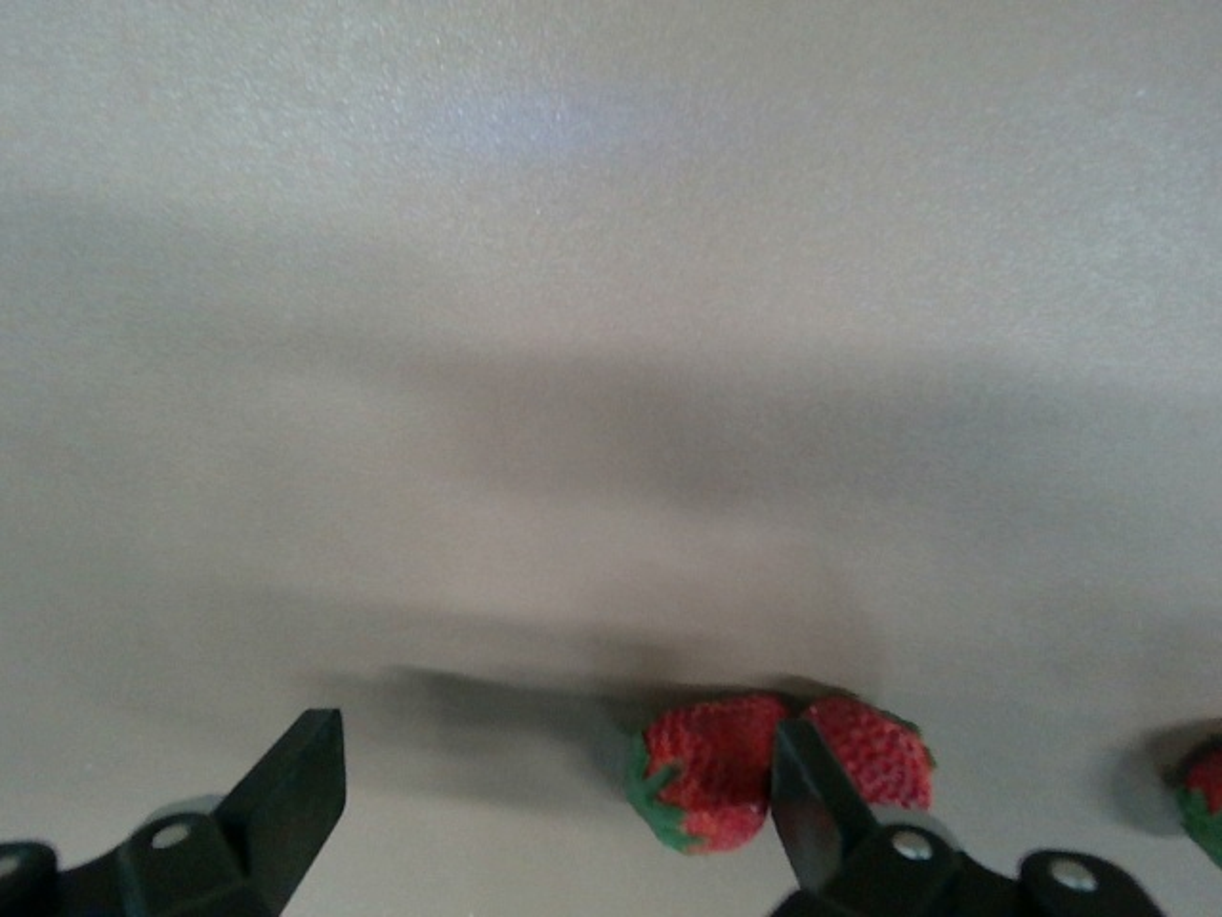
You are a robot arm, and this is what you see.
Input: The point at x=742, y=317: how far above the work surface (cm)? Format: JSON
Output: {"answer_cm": 0}
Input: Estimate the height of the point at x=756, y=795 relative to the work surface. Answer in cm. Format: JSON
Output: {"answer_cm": 2}
